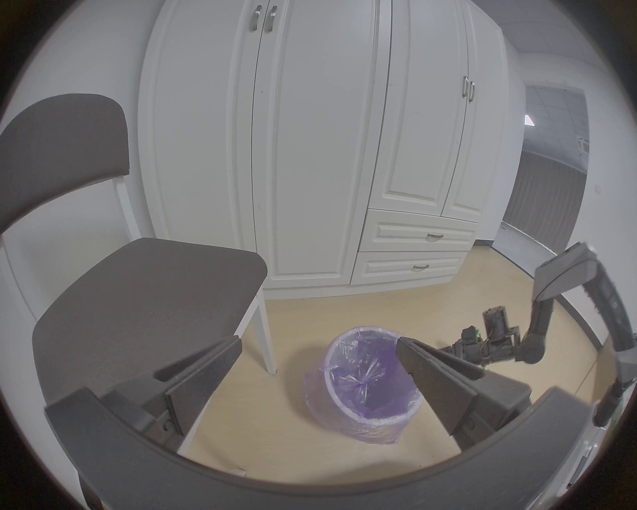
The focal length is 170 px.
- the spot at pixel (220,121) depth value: 37 cm.
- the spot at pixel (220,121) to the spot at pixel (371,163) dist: 49 cm.
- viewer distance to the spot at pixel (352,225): 63 cm.
